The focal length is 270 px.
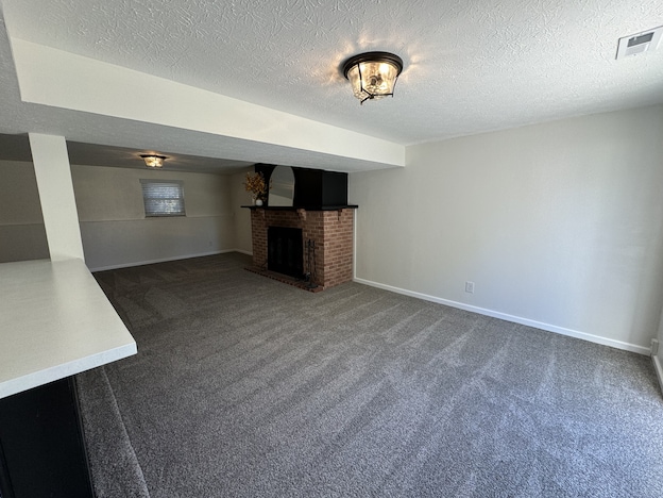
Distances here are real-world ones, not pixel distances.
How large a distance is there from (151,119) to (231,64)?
622 mm

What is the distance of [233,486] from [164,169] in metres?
6.16

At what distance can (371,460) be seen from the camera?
4.75 feet

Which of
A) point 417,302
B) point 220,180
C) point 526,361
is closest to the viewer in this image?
point 526,361

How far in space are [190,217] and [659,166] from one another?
757 cm

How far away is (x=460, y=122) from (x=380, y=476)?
2.89m

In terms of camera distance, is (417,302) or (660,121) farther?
(417,302)

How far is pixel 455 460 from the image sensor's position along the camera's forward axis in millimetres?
1452

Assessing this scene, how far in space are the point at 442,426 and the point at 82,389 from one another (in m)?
2.56

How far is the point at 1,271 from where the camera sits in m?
1.75

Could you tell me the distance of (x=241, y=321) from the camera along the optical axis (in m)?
3.09

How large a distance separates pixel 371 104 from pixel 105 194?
5927mm

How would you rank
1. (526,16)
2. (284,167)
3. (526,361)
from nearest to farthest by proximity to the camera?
(526,16) < (526,361) < (284,167)

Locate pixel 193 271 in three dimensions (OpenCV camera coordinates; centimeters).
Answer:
(-274, 45, 528)

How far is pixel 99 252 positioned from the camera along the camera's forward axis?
539cm

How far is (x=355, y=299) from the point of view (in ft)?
12.5

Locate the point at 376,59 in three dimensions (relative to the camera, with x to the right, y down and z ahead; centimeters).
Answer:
(24, -99, 138)

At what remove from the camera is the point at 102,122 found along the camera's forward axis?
164 centimetres

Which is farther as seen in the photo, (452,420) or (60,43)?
(452,420)

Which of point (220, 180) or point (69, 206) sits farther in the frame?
point (220, 180)

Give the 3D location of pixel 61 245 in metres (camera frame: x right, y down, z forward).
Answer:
(-2.02, -0.03, 1.98)

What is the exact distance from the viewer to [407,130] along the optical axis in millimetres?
2871

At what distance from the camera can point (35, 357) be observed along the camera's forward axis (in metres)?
0.70
